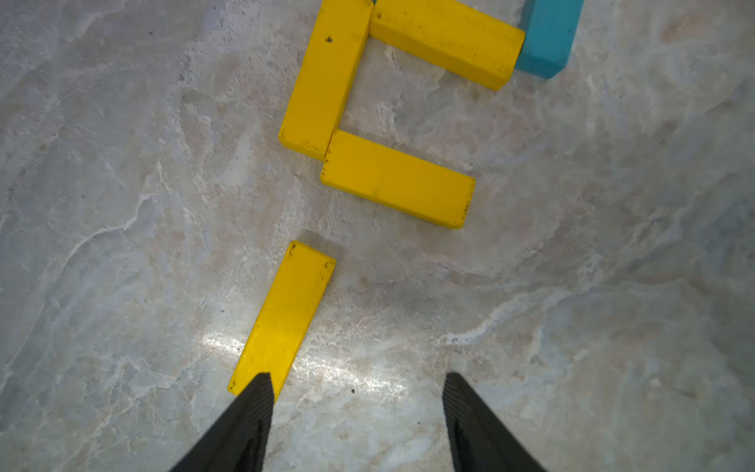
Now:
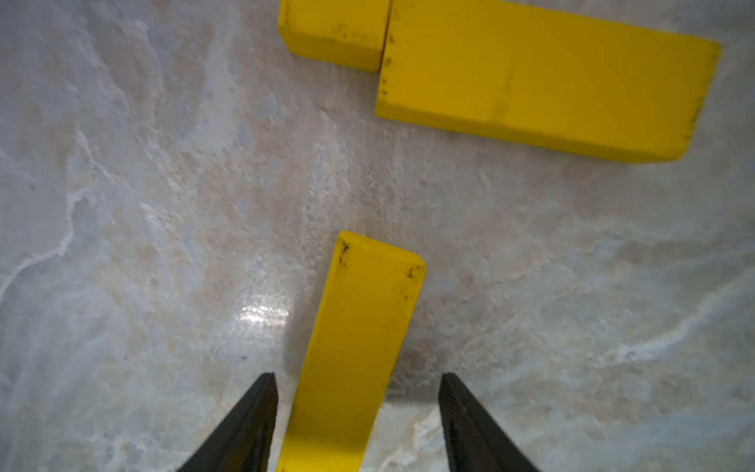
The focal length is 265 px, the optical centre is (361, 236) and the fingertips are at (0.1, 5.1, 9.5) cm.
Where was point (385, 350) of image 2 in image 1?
[307, 307]
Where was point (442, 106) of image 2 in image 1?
[350, 185]
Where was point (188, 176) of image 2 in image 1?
[214, 197]
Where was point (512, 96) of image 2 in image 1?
[383, 186]
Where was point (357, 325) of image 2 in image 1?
[293, 291]
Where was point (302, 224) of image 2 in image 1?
[274, 233]
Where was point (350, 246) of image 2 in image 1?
[296, 245]
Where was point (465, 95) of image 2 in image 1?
[361, 182]
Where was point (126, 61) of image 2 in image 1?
[195, 133]
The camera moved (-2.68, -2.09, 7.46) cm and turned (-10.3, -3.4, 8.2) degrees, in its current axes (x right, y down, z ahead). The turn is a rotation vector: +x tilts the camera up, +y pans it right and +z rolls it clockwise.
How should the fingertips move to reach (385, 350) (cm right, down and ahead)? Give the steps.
Same point in image 1: (307, 307)
Lens distortion: small
Without the rotation = (307, 307) rotated by (10.3, 3.4, -8.2) degrees = (332, 263)
Shift in y = 263 − 350 = -87 px
Pixels from centre = 263 − 236 = 27 px
Depth = (focal length × move down − pixels from centre × move ahead) ÷ shift = (265 × (-2.09) − 27 × 7.46) ÷ (-87) = (-553.85 − 201.42) ÷ (-87) = -755.27 ÷ (-87) = 8.7 cm
Right of the camera ≈ 0.8 cm
Down from the camera ≈ 3.5 cm
Offset = (right, down, depth) − fingertips = (0.8, 3.5, 8.7) − (0.1, 5.1, 9.5) = (0.7, -1.6, -0.8) cm
If I closed now, would that point be between the fingertips? maybe
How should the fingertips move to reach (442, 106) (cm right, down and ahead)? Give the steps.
Same point in image 1: (350, 185)
Lens distortion: small
Without the rotation = (350, 185) rotated by (10.3, 3.4, -8.2) degrees = (355, 135)
Shift in x = 355 − 442 = -87 px
Pixels from centre = 355 − 361 = -6 px
Depth = (focal length × move right − pixels from centre × move ahead) ÷ shift = (265 × (-2.68) − (-6) × 7.46) ÷ (-87) = (-710.2 − (-44.76)) ÷ (-87) = -665.44 ÷ (-87) = 7.6 cm
Right of the camera ≈ 2.4 cm
Down from the camera ≈ -3.5 cm
Offset = (right, down, depth) − fingertips = (2.4, -3.5, 7.6) − (0.1, 5.1, 9.5) = (2.3, -8.6, -1.9) cm
If I closed now, would that point be between the fingertips? no
